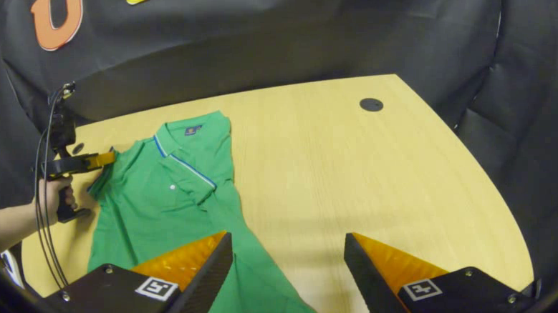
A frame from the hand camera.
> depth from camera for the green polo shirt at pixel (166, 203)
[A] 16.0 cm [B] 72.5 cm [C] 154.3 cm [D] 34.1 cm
[D]
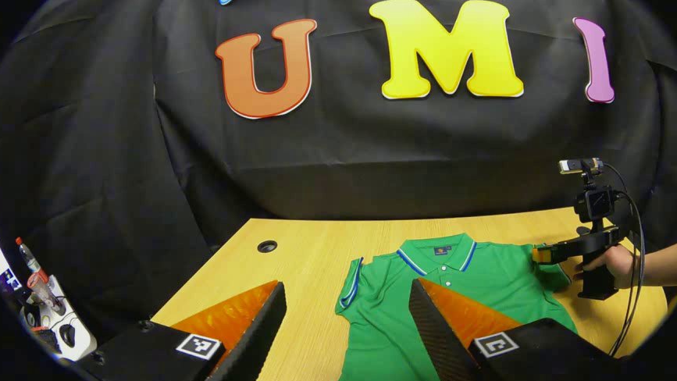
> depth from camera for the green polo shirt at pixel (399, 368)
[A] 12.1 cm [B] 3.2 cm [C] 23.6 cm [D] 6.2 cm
[C]
